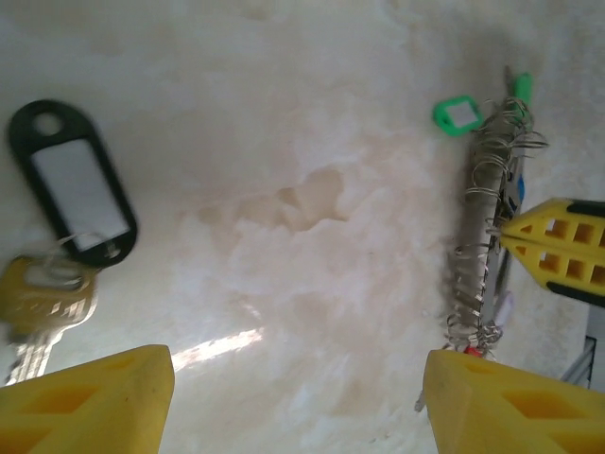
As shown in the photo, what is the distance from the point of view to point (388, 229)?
207mm

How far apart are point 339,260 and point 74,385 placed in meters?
0.13

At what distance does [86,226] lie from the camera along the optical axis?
109 millimetres

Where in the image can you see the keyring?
(489, 177)

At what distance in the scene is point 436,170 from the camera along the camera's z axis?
0.23 m

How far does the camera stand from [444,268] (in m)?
0.25

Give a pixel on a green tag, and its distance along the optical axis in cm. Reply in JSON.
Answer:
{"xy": [456, 113], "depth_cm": 22.5}

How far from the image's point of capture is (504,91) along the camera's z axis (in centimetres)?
27.8

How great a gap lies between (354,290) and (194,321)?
0.09m

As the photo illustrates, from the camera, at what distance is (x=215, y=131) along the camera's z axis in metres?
0.13

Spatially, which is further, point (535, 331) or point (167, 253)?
point (535, 331)

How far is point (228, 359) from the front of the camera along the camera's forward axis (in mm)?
149

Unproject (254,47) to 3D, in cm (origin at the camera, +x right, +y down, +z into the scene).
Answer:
(-1.5, -6.8, 13.8)

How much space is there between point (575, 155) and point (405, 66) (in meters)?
0.34

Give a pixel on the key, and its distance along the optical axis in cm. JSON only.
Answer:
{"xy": [41, 310], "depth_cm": 10.4}

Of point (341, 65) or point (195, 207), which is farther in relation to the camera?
point (341, 65)

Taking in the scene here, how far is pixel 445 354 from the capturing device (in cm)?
8.6

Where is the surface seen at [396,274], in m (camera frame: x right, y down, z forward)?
(0.059, 0.026, 0.218)

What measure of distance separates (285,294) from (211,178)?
61mm

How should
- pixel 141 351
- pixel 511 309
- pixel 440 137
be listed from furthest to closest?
pixel 511 309
pixel 440 137
pixel 141 351
